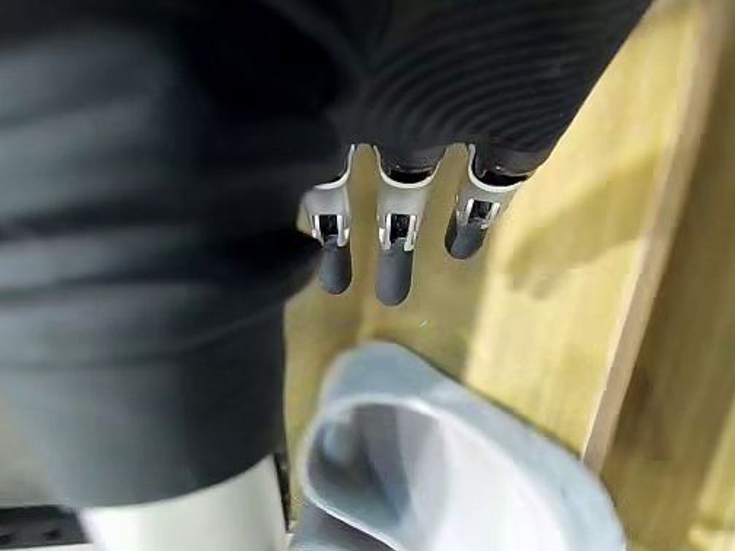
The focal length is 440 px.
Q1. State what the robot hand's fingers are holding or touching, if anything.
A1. The visible fingers don't appear to be holding or touching anything.

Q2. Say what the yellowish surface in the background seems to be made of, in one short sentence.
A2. It seems to be made of wood or a wood-look material.

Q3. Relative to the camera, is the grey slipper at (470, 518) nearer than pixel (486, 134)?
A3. no

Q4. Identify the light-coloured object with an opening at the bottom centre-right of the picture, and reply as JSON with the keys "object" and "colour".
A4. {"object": "slipper", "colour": "grey"}

